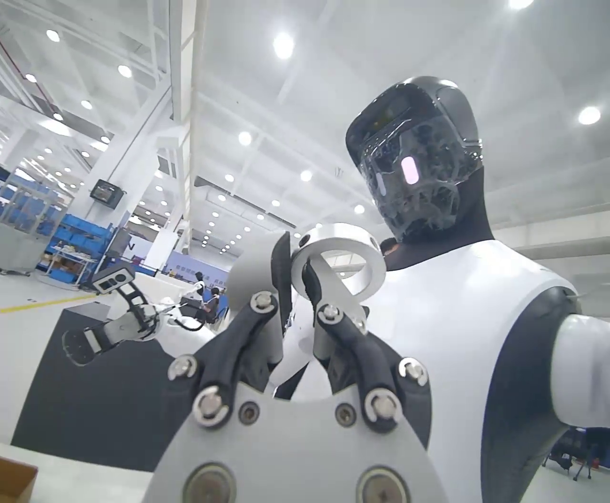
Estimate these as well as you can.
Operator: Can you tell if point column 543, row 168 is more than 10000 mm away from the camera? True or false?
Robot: false
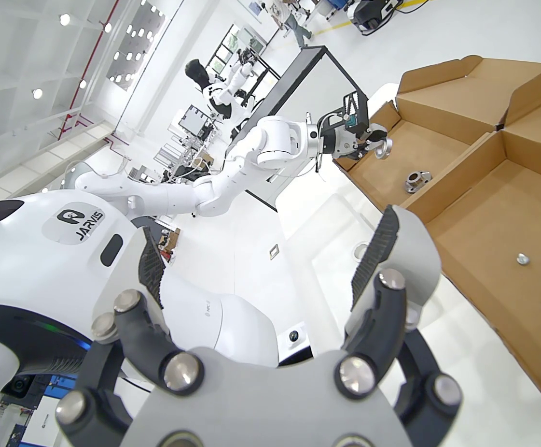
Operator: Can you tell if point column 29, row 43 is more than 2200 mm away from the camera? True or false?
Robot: true
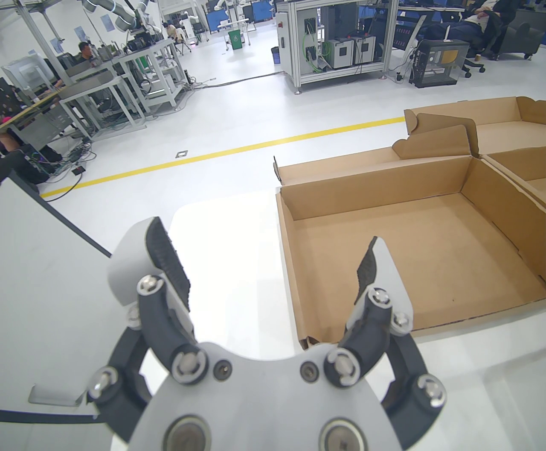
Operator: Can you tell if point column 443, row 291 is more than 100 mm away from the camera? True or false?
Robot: true
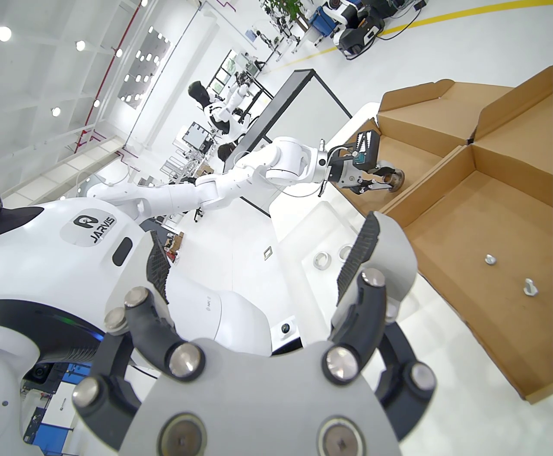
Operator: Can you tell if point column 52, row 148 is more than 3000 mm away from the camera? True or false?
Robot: true
